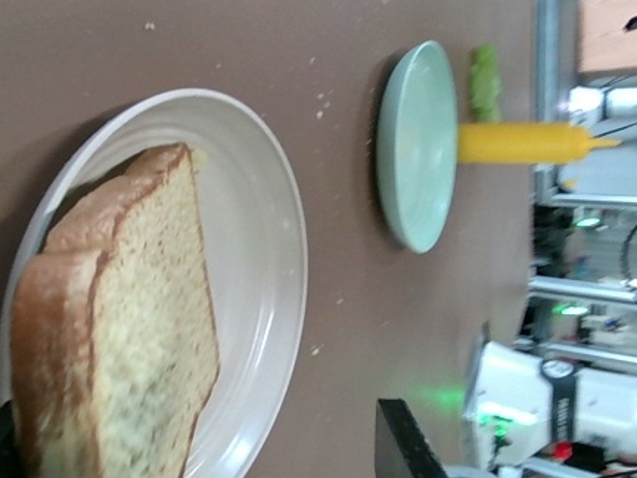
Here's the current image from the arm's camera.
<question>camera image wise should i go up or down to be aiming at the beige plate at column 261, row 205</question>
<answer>up</answer>
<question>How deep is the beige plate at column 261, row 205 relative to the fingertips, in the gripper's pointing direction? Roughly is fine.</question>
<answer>15 centimetres</answer>
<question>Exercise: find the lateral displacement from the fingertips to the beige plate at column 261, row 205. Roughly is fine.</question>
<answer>right 2 centimetres</answer>
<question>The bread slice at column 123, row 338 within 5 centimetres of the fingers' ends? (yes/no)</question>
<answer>yes</answer>
